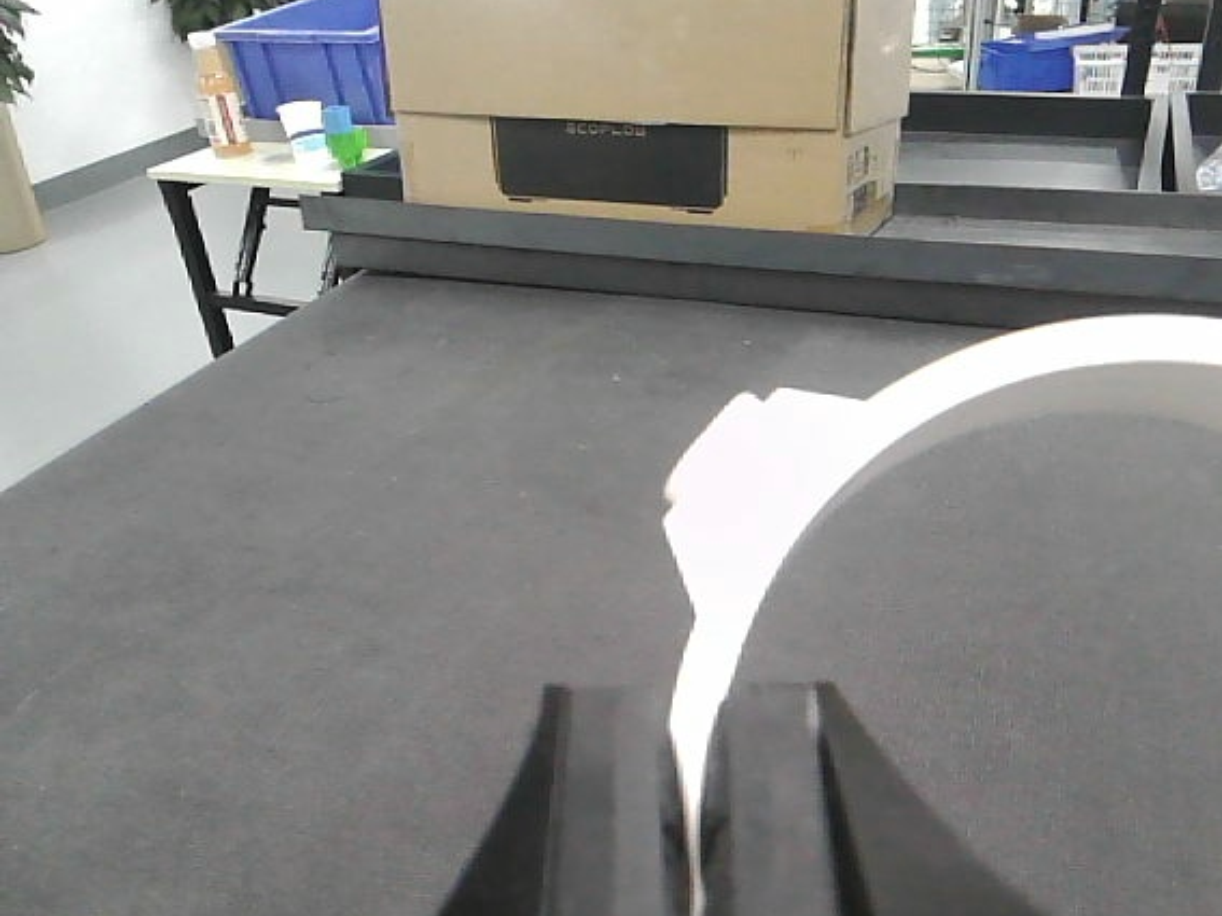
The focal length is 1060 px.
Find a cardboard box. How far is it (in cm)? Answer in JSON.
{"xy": [649, 89], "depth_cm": 97.8}
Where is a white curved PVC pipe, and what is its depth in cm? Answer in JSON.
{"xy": [1078, 365], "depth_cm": 11.9}
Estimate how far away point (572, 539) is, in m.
0.706
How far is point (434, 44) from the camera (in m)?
1.025
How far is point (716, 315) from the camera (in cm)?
101.3
